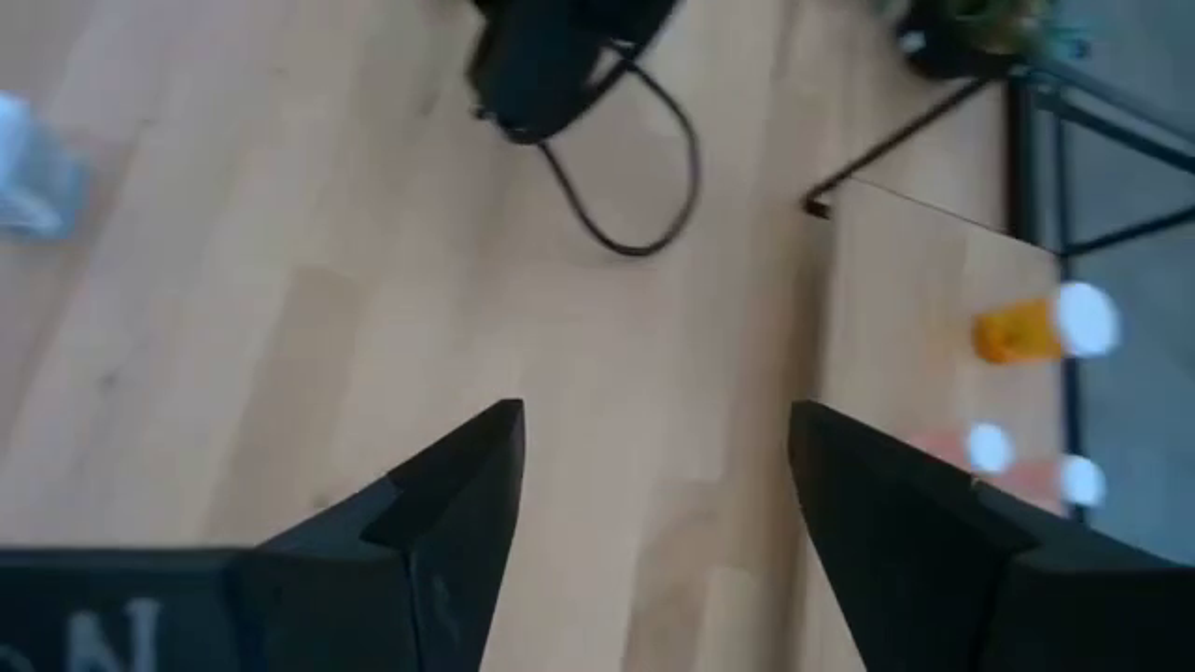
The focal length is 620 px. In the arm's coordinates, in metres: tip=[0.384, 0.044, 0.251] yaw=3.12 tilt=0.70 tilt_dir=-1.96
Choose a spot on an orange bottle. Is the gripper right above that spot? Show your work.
Orange bottle: pixel (1037, 331)
Where the gripper would land: (480, 491)
Error right in the picture ≈ 0.336 m
Error up in the picture ≈ 0.100 m
Picture right, in the arm's axes = (cos(yaw), sin(yaw)) = (cos(3.12), sin(3.12)) = (-1.000, 0.022)
Picture up, in the arm's axes = (-sin(yaw), cos(yaw)) = (-0.022, -1.000)
Move = error right × picture right + error up × picture up = 0.336 × (-1.000, 0.022) + 0.100 × (-0.022, -1.000) = (-0.338, -0.093) m
Goal = tip + move = (0.384, 0.044) + (-0.338, -0.093) = (0.046, -0.049) m
Length of the move = √((-0.338)² + (-0.093)²) = 0.351 m
Lined up (within 0.02 m)? 0.351 ≥ 0.02, so no
